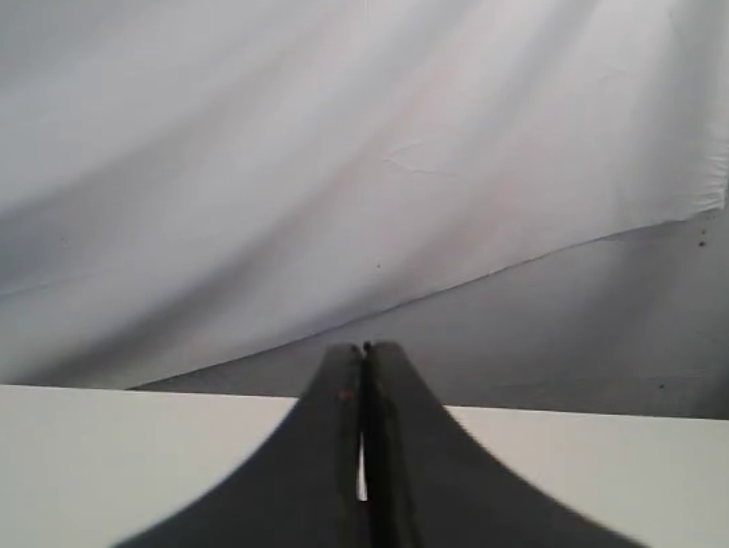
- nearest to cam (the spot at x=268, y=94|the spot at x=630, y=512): The spot at x=630, y=512
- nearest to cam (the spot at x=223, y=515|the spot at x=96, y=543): The spot at x=223, y=515
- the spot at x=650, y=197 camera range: 968 millimeters
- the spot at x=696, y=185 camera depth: 965 millimeters
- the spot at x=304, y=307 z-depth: 960 millimeters
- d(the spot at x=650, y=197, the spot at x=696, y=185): 66 millimeters
